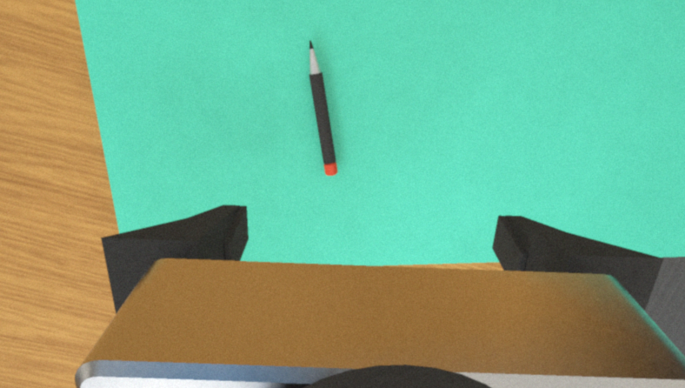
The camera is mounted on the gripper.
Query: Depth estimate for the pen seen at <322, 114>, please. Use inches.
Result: 12
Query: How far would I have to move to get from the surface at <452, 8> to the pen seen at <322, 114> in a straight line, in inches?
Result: 4
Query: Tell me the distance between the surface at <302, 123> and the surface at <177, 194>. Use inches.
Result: 4
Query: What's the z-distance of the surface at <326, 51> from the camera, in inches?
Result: 12
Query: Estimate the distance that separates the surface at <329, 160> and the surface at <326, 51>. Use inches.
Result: 3
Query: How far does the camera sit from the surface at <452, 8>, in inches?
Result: 11
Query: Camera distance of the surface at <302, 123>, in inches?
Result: 12
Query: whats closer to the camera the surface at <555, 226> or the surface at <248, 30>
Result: surface at <248, 30>
